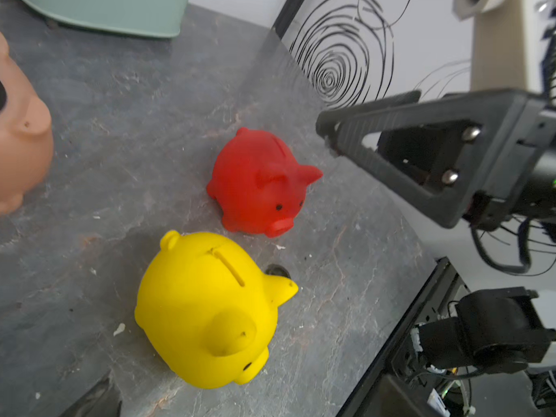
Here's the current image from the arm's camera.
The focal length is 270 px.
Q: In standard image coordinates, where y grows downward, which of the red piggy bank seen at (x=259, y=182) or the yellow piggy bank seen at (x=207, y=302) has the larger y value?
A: the yellow piggy bank
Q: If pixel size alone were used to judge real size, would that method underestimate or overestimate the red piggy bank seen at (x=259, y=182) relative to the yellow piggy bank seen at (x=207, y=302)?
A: underestimate
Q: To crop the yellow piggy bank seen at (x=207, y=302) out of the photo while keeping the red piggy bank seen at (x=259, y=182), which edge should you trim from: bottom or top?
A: bottom
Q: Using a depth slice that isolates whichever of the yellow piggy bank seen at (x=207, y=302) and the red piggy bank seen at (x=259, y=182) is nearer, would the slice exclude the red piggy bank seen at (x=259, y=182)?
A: yes
